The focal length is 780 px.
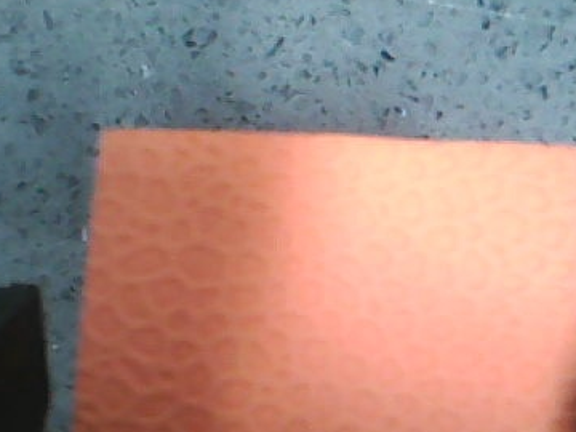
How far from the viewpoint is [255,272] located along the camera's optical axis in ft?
0.31

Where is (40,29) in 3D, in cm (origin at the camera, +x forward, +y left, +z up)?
(16.2, 5.2, 3.9)

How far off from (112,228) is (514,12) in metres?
0.10

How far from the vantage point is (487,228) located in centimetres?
9.4

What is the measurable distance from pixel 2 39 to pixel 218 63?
4.6 centimetres

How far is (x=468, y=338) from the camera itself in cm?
9.3

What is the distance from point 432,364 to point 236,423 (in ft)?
0.08

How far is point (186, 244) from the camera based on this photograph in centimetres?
9.4

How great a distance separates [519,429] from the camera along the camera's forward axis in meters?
0.09

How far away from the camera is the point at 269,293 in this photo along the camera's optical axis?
9.4 cm

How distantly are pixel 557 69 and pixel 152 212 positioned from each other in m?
0.10

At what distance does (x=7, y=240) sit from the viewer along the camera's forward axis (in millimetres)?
158

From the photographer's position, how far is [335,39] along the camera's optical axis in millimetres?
160

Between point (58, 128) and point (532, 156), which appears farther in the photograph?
point (58, 128)

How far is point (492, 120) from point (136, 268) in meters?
0.09

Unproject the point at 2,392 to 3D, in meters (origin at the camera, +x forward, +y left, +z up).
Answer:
(0.094, 0.033, -0.021)

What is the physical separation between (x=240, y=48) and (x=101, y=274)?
0.08 meters

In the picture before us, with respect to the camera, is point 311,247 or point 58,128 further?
point 58,128

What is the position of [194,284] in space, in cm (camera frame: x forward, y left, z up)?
(9.4, 1.1, -0.8)

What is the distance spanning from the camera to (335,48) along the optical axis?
0.16m
